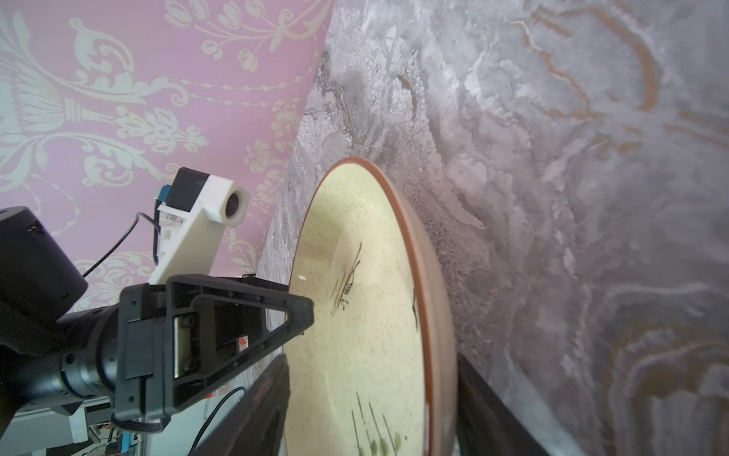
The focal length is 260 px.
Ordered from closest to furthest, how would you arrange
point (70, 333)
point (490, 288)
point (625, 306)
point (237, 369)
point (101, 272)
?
point (625, 306), point (490, 288), point (237, 369), point (70, 333), point (101, 272)

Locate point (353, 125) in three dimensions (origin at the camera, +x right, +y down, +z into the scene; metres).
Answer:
(-0.009, -0.078, 0.218)

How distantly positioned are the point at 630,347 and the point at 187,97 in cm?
43.3

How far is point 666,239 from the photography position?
0.236 feet

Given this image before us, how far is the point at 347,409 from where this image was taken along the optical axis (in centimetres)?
17.2

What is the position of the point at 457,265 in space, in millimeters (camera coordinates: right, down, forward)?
(45, 19, 125)

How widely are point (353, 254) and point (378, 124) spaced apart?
3.55 inches

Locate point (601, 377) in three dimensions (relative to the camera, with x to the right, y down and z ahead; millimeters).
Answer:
(74, 45, 80)

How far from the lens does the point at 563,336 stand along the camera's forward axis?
89mm

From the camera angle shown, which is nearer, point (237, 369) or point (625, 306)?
point (625, 306)

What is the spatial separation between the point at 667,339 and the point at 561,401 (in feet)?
0.118

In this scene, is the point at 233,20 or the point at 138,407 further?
the point at 233,20

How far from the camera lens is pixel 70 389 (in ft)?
0.513

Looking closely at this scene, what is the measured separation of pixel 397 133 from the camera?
0.170 metres

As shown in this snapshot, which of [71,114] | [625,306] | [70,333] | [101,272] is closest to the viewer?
[625,306]

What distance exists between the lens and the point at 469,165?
0.408ft

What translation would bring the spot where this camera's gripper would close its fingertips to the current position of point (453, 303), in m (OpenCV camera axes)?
(0.043, -0.014, 0.029)

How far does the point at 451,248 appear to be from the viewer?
129 mm

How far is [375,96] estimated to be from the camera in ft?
0.641

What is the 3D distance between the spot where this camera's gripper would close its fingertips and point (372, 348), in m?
0.066

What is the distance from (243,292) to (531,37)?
0.183 metres

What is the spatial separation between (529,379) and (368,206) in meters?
0.105

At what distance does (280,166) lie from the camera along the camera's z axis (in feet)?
1.402

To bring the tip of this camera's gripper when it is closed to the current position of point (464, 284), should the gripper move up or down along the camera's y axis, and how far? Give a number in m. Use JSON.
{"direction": "up", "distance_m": 0.024}

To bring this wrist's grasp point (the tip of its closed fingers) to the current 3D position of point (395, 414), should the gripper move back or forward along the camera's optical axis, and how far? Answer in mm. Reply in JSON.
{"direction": "forward", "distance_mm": 39}

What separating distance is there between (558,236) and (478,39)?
0.097m

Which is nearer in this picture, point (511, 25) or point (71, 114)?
point (511, 25)
